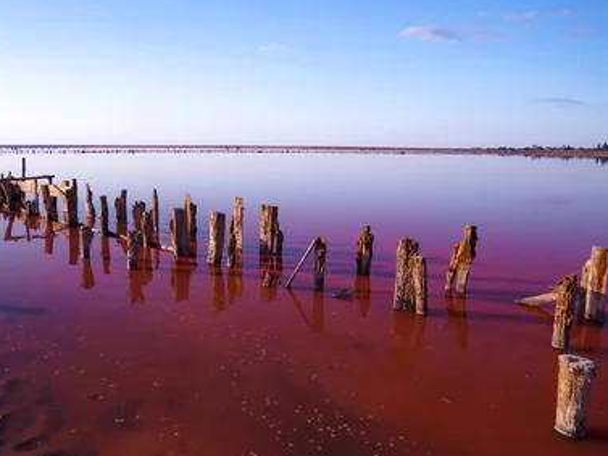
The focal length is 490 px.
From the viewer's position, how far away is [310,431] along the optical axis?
6.11m

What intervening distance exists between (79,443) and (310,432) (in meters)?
2.78

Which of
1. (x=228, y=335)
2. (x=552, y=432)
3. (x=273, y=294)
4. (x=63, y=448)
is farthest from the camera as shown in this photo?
(x=273, y=294)

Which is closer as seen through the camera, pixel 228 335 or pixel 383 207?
pixel 228 335

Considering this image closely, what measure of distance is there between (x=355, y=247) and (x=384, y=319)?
702 cm

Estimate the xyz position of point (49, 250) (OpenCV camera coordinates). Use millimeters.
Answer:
(-8239, 741, 15061)

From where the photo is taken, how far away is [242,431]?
19.8 ft

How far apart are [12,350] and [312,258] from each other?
892 centimetres

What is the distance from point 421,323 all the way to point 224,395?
4.73 metres

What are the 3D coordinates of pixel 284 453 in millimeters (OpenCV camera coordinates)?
(-237, 2638, 5644)

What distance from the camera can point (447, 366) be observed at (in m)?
8.20

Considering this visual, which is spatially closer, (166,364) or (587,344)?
(166,364)

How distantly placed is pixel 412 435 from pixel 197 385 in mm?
3061

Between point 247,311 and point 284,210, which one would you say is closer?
point 247,311

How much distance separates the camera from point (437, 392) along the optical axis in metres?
7.31

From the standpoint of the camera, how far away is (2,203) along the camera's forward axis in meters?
22.0

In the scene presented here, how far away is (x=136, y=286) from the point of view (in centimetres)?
1188

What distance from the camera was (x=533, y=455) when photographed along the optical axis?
5895 mm

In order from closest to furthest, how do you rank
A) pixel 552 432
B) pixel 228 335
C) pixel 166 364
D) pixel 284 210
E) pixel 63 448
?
pixel 63 448
pixel 552 432
pixel 166 364
pixel 228 335
pixel 284 210

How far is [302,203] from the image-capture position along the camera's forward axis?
1092 inches

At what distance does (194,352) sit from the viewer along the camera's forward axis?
8.27 metres

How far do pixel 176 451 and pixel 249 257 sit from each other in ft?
32.3

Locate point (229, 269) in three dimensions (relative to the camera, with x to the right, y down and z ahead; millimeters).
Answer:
(-2102, 1187, 13489)
